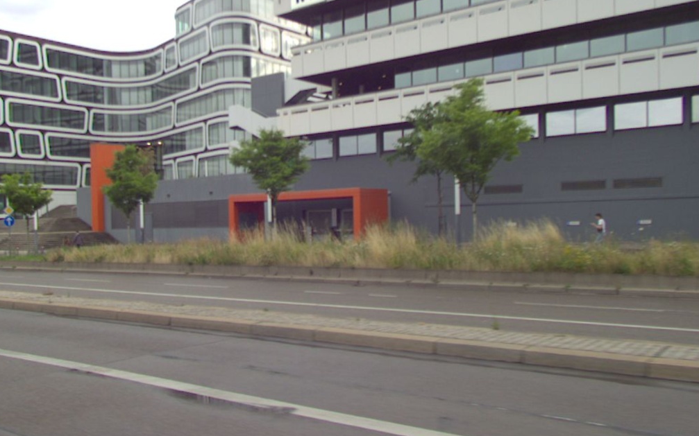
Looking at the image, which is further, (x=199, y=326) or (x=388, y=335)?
(x=199, y=326)

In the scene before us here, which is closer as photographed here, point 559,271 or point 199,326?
point 199,326

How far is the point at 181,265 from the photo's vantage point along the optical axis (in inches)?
1106

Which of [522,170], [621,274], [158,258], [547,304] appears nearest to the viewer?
[547,304]

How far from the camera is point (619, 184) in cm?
3934

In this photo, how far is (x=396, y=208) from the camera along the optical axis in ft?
153

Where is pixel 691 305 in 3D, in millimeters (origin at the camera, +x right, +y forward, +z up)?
(6810, 14990, -1730)

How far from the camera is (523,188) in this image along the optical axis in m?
42.2

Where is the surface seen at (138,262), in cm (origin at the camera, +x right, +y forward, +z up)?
(-936, 2972, -191)

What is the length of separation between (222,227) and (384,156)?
64.3 ft

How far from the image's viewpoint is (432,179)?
149 feet

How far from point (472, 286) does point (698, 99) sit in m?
23.5

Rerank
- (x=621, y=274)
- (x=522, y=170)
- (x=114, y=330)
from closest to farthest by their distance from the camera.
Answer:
(x=114, y=330) < (x=621, y=274) < (x=522, y=170)

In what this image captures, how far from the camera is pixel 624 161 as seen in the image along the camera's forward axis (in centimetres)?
3923

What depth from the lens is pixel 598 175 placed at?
39931mm

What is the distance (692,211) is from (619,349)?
33.3 meters

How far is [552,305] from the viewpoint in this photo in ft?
50.8

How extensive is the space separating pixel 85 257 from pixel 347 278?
15.8 meters

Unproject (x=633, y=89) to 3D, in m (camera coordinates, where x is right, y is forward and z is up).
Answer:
(14.23, 37.54, 6.32)

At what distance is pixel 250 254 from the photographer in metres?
26.6

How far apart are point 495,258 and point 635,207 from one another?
802 inches

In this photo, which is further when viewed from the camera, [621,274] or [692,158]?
[692,158]

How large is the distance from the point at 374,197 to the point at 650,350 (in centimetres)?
3739
